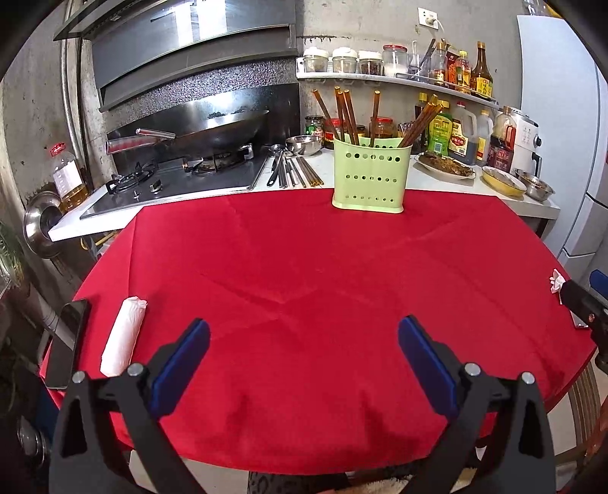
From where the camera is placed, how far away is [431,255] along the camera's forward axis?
1.076 feet

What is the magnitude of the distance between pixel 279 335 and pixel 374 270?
15.6 centimetres

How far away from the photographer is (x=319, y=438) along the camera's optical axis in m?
0.16

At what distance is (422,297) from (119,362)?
0.37 metres

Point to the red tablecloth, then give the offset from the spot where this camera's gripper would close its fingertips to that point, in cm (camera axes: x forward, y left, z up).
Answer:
(304, 274), offset (18.3, -0.2, 1.1)

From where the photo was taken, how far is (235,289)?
0.30m

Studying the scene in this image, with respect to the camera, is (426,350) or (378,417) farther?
(378,417)

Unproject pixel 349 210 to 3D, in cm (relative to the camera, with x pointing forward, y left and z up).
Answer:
(43.6, -8.8, 8.7)

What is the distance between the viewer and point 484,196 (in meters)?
0.49

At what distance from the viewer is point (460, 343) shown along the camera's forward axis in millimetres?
212

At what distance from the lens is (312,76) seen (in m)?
0.58

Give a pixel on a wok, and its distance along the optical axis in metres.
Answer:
(213,133), 0.512 metres

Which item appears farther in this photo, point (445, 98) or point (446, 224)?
point (445, 98)

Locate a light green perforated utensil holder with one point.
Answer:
(371,175)

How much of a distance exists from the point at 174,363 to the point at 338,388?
0.17 metres

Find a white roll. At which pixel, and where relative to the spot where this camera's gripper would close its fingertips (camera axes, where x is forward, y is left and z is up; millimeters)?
[124, 336], offset (74, 212, -61)

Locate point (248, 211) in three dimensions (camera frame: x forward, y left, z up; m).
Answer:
(0.453, 0.109, 0.089)

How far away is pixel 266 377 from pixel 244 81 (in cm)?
92.2

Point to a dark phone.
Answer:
(68, 342)

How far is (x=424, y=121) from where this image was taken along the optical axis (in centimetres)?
27.7

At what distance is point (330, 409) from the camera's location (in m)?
0.18

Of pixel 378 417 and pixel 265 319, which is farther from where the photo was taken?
pixel 265 319
